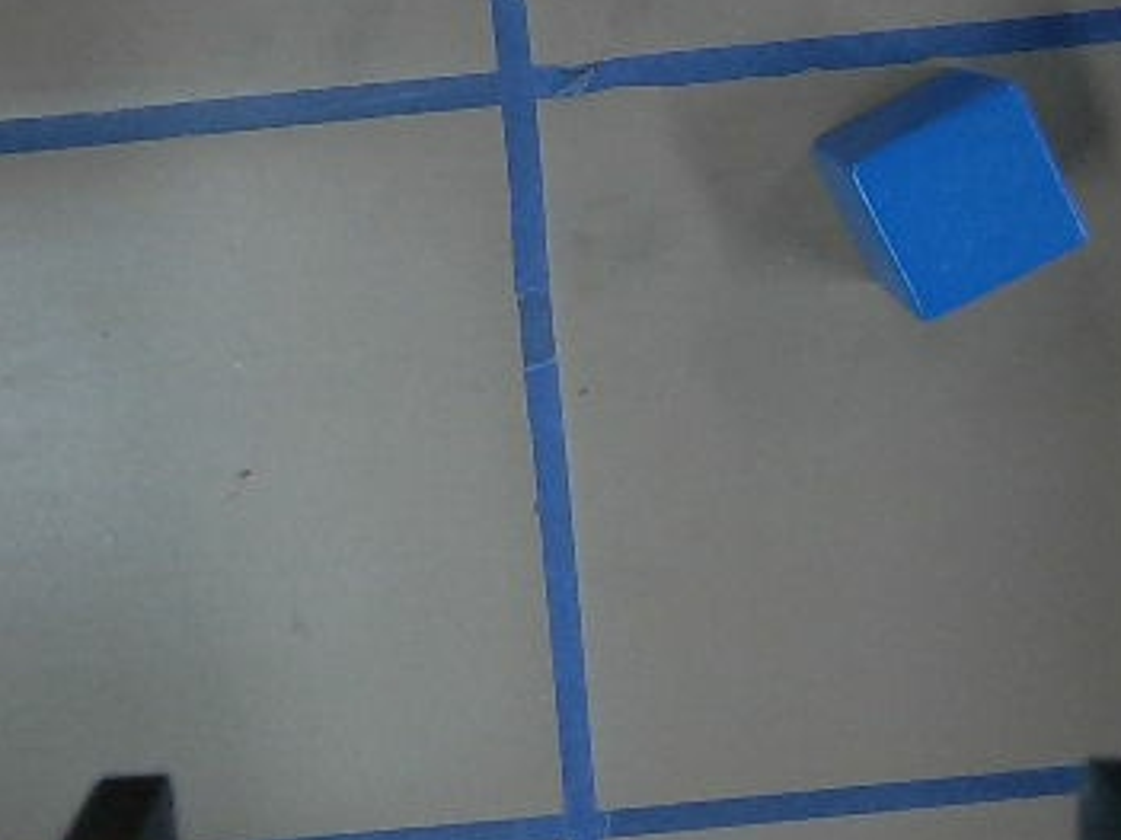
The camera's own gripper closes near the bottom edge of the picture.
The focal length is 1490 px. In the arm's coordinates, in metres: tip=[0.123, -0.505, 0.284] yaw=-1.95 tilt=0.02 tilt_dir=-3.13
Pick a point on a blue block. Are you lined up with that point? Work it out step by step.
Blue block: pixel (943, 177)
Where the gripper would land: (542, 331)
Gap right in the image ≈ 0.104 m
Gap up in the image ≈ 0.048 m
Image right, in the arm's axes = (cos(yaw), sin(yaw)) = (cos(-1.95), sin(-1.95)) = (-0.370, -0.929)
Image up, in the arm's axes = (-sin(yaw), cos(yaw)) = (0.929, -0.370)
Move = gap right · image right + gap up · image up = 0.104 · (-0.370, -0.929) + 0.048 · (0.929, -0.370) = (0.006, -0.114) m
New position = tip + move = (0.123, -0.505) + (0.006, -0.114) = (0.129, -0.619) m
Length of the move = √(0.006² + (-0.114)²) = 0.114 m
Lined up (within 0.02 m)? 0.114 ≥ 0.02, so no
